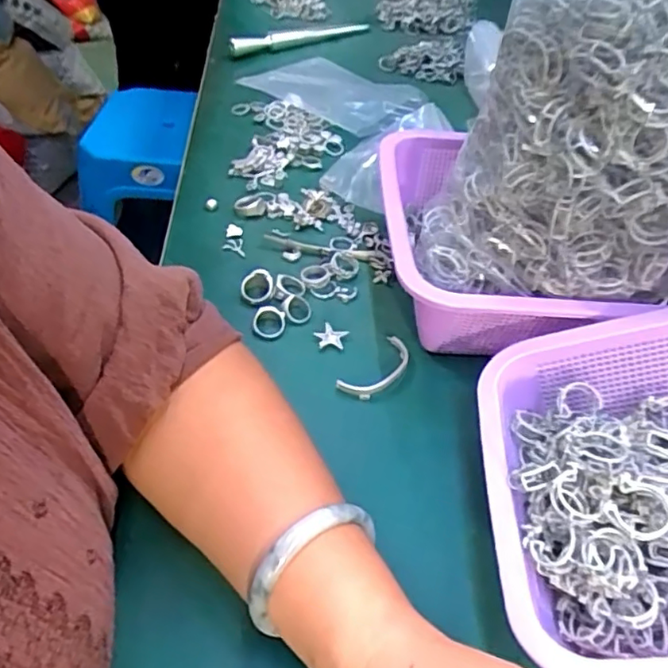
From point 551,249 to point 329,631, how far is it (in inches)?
9.72

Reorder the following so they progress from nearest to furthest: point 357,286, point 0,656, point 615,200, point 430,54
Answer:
point 0,656 < point 615,200 < point 357,286 < point 430,54

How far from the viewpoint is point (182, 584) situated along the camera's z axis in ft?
1.005

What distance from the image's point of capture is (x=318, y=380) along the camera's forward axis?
40.9 centimetres

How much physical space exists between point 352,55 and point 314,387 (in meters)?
0.549

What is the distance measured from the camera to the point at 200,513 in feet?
0.944

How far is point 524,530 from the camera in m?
0.288

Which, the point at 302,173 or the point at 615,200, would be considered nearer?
the point at 615,200

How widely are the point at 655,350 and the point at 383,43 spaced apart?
24.65 inches

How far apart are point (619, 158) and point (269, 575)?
26.1 centimetres

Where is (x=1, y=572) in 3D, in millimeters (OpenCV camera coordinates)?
(-107, 77, 191)

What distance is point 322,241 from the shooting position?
1.697 ft

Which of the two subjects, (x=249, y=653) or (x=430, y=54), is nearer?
(x=249, y=653)

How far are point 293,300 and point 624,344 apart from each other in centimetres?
22.7

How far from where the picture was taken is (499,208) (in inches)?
14.53

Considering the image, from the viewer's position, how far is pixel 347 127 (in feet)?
2.070

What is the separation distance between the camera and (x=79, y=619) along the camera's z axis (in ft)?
0.715

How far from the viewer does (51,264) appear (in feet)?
0.768

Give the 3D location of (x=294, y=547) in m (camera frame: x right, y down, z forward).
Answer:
(-0.017, 0.090, 0.250)

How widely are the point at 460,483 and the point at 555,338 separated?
0.104m

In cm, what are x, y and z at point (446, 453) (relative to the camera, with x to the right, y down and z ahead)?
(7.0, 7.5, 37.2)

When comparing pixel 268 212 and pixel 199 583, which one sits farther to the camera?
pixel 268 212

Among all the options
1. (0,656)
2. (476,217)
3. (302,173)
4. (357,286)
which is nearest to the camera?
(0,656)
